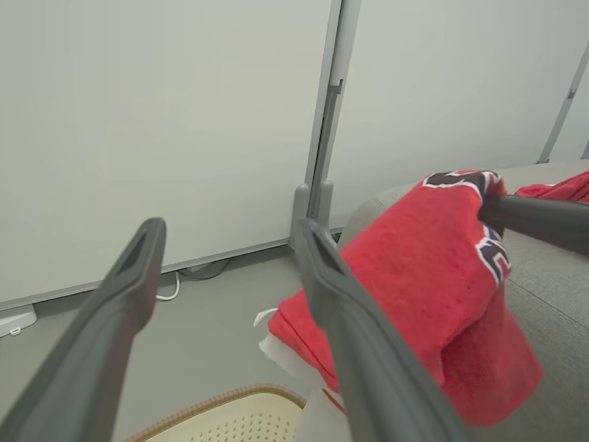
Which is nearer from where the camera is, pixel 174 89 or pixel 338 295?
pixel 338 295

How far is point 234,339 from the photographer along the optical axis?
741mm

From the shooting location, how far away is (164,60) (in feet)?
1.899

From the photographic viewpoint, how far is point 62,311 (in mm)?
718

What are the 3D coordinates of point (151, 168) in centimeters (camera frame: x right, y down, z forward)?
(-29.5, -10.9, 66.1)

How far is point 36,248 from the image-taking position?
0.603 m

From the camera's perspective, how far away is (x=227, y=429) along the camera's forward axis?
1.561 feet

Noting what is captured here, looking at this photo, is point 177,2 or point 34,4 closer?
point 34,4

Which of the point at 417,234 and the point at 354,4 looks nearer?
the point at 417,234

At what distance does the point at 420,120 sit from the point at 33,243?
1027 millimetres

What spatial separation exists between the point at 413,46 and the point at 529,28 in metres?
0.463

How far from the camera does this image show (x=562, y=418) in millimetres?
399

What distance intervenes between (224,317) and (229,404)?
0.337 metres

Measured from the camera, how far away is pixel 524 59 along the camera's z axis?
3.700 feet

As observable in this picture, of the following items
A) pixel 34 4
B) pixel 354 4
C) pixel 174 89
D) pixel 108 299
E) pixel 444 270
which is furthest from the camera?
pixel 354 4

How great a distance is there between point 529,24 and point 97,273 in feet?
4.511

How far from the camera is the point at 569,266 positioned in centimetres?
46.0

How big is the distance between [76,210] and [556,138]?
169.8 centimetres

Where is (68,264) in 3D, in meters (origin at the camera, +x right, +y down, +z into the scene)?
(-0.479, 0.095, 0.655)

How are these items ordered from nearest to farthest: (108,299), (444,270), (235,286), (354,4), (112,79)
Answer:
(108,299)
(444,270)
(112,79)
(354,4)
(235,286)

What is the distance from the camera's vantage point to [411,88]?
941 mm

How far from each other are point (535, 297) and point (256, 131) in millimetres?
566

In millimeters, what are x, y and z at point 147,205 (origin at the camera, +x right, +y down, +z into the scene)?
(-317, -34, 693)
